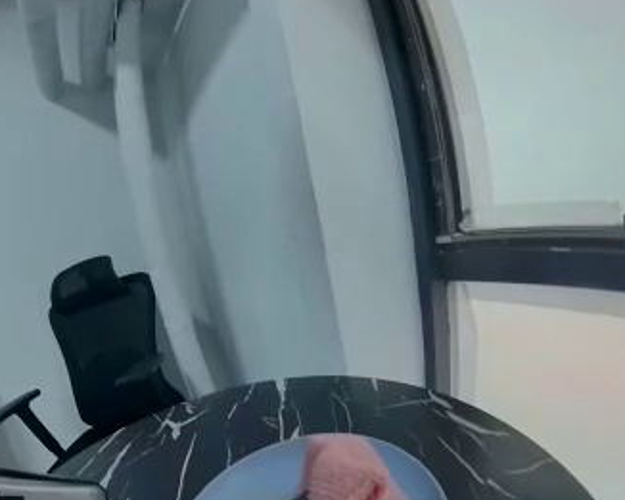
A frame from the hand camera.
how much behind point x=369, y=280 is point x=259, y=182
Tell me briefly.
Roughly 11.0 cm farther from the camera.

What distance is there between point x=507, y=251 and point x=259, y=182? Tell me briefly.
Straight line: 53.4 cm.

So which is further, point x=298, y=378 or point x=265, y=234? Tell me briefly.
Looks like point x=265, y=234.

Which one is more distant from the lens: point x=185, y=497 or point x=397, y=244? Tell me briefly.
Point x=397, y=244 is further.

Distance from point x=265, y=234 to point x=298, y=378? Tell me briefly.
Best guess: 33.4 cm.

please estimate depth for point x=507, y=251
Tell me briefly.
That's 51.1 cm.

